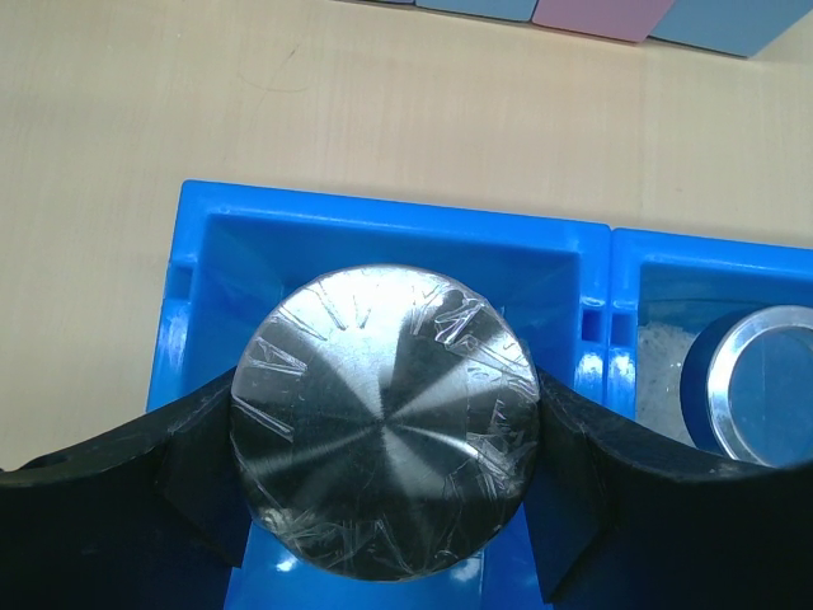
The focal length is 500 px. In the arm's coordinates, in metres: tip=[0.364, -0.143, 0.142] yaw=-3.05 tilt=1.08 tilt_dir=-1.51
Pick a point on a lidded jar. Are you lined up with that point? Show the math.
Lidded jar: at (385, 426)
Where the gripper would land if lowered straight down: (390, 366)
Error right in the picture ≈ -0.001 m
Error up in the picture ≈ -0.016 m
Picture right, in the arm's axes = (cos(yaw), sin(yaw)) = (cos(-3.05), sin(-3.05)) = (-0.996, -0.091)
Picture up, in the arm's axes = (-sin(yaw), cos(yaw)) = (0.091, -0.996)
Move = error right × picture right + error up × picture up = -0.001 × (-0.996, -0.091) + (-0.016) × (0.091, -0.996) = (0.000, 0.016) m
Target = tip + move = (0.364, -0.143) + (0.000, 0.016) = (0.364, -0.127) m
Length of the move = √(0.000² + 0.016²) = 0.016 m
Lined up (within 0.02 m)? 0.016 < 0.02, so yes
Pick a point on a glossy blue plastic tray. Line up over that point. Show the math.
Glossy blue plastic tray: at (381, 219)
Where the gripper would land if lowered straight down: (390, 366)
Error right in the picture ≈ -0.002 m
Error up in the picture ≈ 0.052 m
Picture right, in the arm's axes = (cos(yaw), sin(yaw)) = (cos(-3.05), sin(-3.05)) = (-0.996, -0.091)
Picture up, in the arm's axes = (-sin(yaw), cos(yaw)) = (0.091, -0.996)
Move = error right × picture right + error up × picture up = -0.002 × (-0.996, -0.091) + 0.052 × (0.091, -0.996) = (0.007, -0.052) m
Target = tip + move = (0.364, -0.143) + (0.007, -0.052) = (0.371, -0.195) m
Length of the move = √(0.007² + (-0.052)²) = 0.052 m
Lined up to begin with (within 0.02 m)? 0.052 ≥ 0.02, so no
